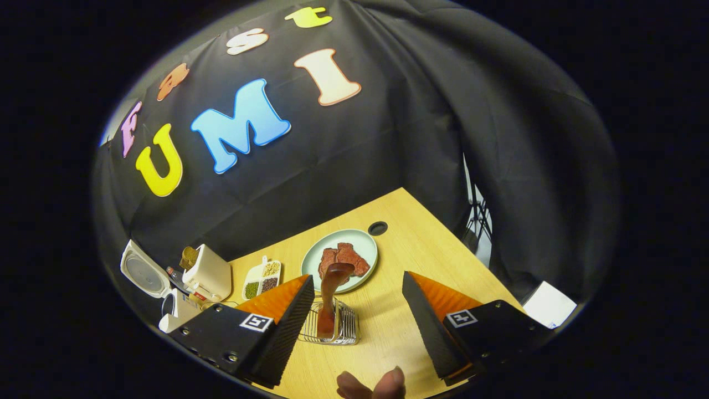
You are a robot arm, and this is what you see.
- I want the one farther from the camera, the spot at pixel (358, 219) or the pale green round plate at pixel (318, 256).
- the spot at pixel (358, 219)
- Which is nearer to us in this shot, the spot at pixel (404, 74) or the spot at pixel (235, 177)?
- the spot at pixel (404, 74)
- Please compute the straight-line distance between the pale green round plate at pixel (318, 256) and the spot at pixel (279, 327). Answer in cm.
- 39.9 centimeters
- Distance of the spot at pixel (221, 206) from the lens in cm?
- 58.3 centimeters
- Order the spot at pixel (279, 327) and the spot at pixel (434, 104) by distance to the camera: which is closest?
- the spot at pixel (279, 327)
